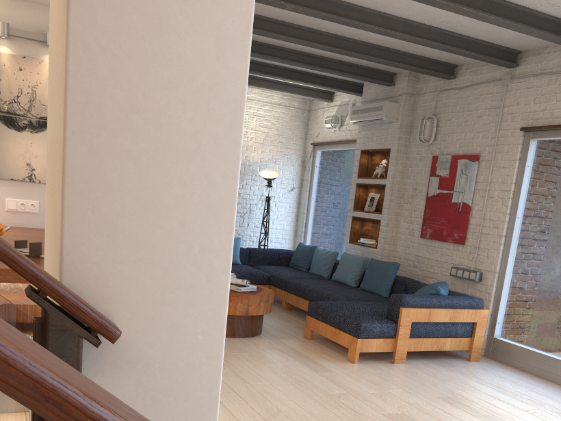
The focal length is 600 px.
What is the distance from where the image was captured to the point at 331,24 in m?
6.09

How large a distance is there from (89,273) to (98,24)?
1.88ft

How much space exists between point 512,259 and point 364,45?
266 cm

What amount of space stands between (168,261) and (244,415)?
2431mm

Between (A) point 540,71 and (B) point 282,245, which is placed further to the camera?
(B) point 282,245

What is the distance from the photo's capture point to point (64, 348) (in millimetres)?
1369

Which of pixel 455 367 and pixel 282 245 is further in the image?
pixel 282 245

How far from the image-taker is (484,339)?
613 cm

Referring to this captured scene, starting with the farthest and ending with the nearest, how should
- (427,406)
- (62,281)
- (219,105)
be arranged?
(427,406) → (219,105) → (62,281)

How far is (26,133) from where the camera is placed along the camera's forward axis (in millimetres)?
5248

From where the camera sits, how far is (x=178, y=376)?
62.7 inches

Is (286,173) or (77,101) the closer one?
(77,101)

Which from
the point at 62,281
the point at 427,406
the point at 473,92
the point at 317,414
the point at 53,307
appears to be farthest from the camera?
the point at 473,92

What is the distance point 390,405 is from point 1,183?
3.72 meters

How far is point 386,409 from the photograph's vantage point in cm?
410

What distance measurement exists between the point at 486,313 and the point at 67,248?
17.0 ft

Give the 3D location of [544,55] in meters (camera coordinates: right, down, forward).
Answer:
(2.47, -1.41, 6.00)

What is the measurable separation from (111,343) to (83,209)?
348mm

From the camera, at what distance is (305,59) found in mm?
7309

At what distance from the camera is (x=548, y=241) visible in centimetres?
573

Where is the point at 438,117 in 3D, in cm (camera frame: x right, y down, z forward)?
(182, -105, 726)

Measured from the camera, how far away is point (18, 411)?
4.47 feet

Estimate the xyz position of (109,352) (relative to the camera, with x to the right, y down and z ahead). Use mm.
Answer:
(-445, 364, 1508)
